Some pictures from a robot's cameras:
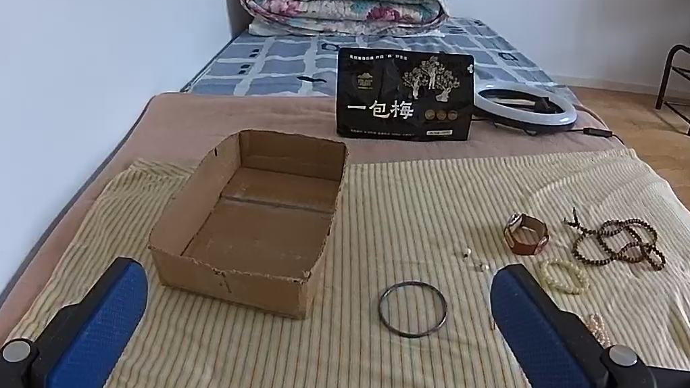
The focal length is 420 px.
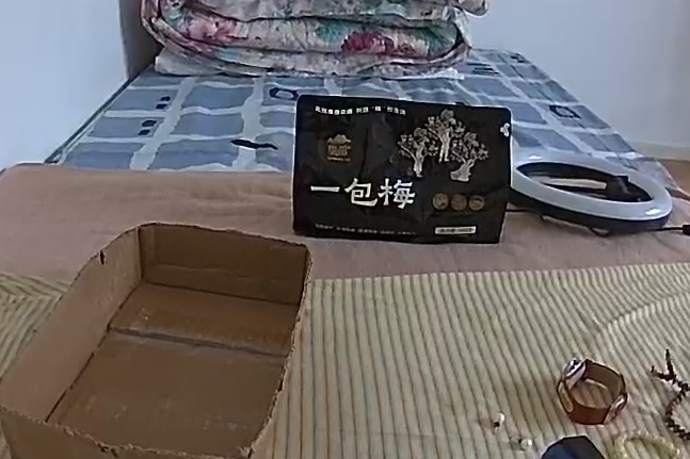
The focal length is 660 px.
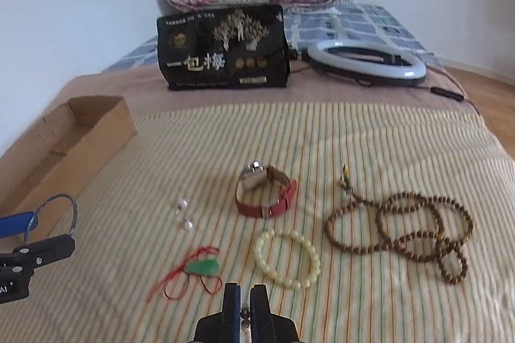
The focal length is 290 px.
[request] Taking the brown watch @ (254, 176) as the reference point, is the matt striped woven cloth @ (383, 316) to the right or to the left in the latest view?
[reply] right
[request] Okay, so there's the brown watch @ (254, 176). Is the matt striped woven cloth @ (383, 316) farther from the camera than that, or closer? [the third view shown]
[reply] closer
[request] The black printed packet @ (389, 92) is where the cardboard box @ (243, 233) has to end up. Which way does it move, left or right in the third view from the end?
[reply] right
